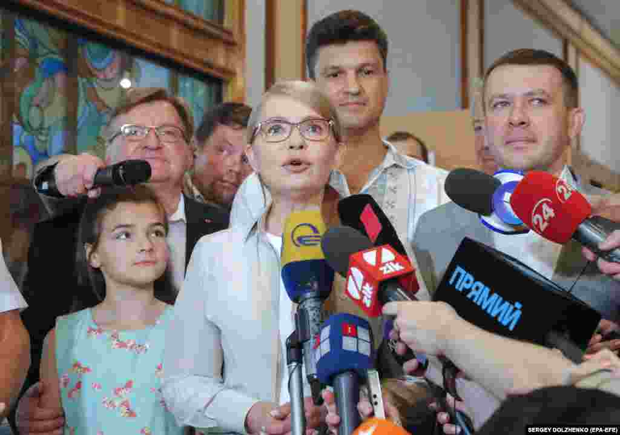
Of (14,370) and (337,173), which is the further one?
(337,173)

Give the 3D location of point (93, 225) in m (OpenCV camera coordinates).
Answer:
(-0.56, 0.02, 2.21)

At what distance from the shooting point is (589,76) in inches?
350

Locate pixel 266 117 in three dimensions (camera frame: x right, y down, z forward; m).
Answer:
(-0.09, -0.22, 1.87)

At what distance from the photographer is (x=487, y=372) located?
1.10 m

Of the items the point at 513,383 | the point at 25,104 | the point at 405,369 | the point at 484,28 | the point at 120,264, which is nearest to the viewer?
the point at 513,383

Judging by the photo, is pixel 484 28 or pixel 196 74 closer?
pixel 196 74

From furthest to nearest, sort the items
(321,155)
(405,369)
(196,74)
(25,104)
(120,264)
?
(196,74)
(25,104)
(120,264)
(321,155)
(405,369)

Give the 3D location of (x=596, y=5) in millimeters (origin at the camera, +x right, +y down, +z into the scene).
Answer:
(2753, -2036, 8273)

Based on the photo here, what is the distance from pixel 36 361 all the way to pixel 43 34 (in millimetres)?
1544

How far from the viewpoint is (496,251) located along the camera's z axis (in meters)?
1.25

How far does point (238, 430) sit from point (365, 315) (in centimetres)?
36

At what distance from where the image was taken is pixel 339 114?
2.36 meters

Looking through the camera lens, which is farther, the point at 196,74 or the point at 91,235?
the point at 196,74

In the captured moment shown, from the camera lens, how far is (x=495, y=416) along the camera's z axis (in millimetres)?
766

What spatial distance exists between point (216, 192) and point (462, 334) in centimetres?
174

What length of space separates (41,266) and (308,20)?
9.43 ft

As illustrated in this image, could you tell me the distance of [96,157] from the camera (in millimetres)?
2150

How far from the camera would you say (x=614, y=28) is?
8.95m

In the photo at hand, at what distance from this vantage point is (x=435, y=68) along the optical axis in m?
6.27

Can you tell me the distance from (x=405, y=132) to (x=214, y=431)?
2463 mm

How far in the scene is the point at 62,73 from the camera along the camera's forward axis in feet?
10.8

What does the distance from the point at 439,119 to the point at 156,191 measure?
2.20 meters
